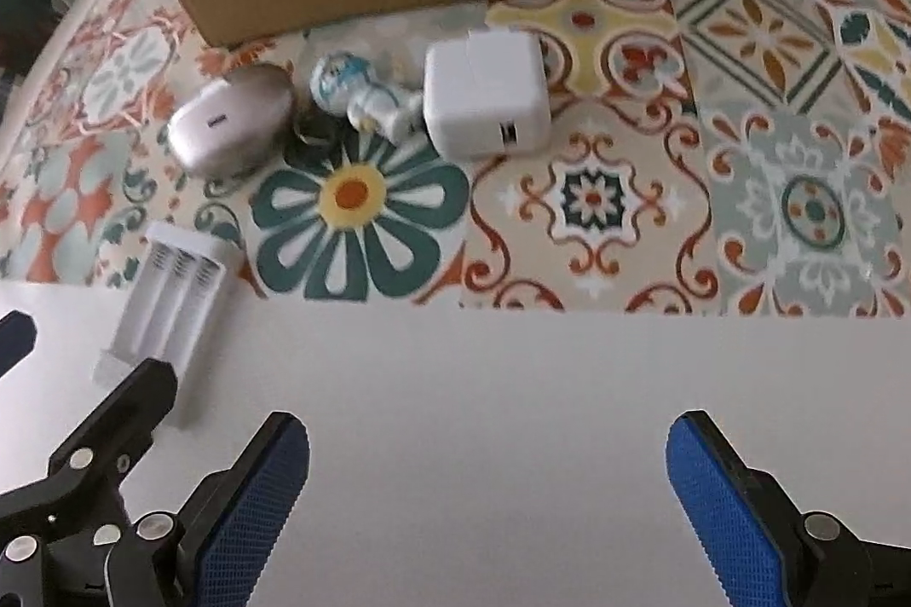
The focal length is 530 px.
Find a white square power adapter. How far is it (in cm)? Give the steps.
Position in the image: (485, 101)
Edges: (423, 100), (545, 85)
Apparent span = √((545 − 423)² + (100 − 85)²) = 123 px
Real span ≈ 4.3 cm
Distance = focal length × real span / apparent span = 530 × 4.3 / 123 = 18.5 cm
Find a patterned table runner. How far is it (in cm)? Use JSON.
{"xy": [816, 120], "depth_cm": 19.5}
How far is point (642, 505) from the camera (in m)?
0.150
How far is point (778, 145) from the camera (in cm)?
19.1
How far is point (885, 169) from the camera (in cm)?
18.3
